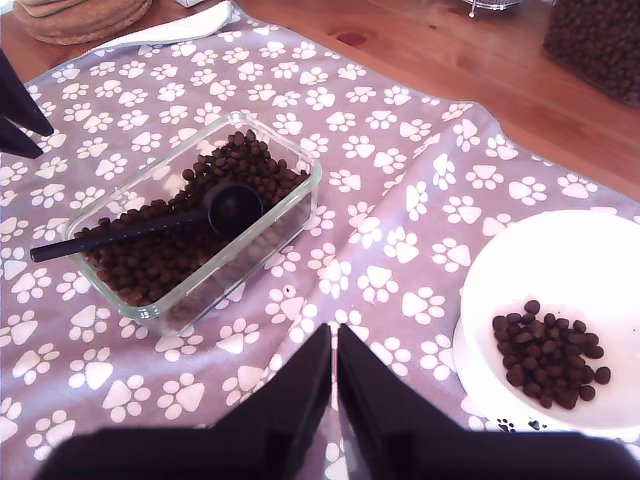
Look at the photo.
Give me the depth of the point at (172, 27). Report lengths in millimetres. Roughly 588 millimetres from the viewpoint.
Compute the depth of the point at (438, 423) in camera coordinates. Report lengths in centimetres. The depth is 7.9 centimetres.
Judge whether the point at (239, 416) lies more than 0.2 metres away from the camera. No
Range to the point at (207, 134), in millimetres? Approximately 394 millimetres.
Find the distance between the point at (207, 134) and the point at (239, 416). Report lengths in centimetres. Roughly 34.9 centimetres in a straight line.
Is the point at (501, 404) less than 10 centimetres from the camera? No
